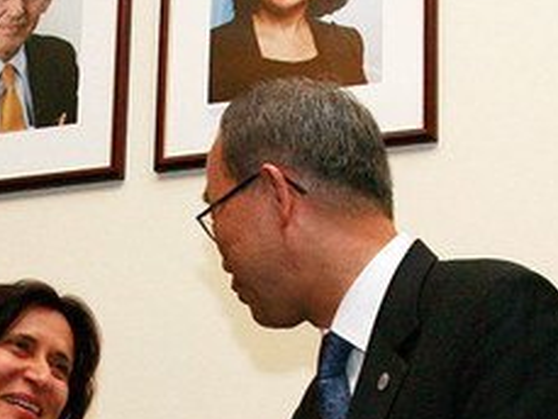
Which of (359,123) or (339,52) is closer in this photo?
(359,123)

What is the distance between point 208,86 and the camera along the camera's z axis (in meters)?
3.62

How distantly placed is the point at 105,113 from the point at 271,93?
51.0 inches

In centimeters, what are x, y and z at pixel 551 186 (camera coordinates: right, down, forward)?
(55, -5, 333)

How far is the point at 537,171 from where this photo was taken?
11.0ft

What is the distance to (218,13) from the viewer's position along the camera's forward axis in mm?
3671

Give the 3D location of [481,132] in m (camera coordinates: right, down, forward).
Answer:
(0.42, -0.16, 3.41)

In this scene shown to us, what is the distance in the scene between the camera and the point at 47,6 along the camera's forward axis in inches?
151

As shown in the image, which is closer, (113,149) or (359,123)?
(359,123)

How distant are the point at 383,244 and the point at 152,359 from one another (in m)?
1.28

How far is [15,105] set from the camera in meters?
3.77

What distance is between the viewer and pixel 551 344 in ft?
6.56

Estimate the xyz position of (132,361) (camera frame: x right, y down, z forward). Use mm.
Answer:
(-326, 339, 3548)

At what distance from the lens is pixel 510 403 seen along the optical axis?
76.7 inches

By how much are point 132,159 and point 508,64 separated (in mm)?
862

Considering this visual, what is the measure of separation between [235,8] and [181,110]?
27cm

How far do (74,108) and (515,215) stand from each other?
3.47ft

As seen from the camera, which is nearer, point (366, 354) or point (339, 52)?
point (366, 354)

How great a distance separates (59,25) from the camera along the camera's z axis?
3.81 meters

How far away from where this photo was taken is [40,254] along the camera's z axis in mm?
3666

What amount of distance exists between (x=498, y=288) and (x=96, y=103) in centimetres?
182
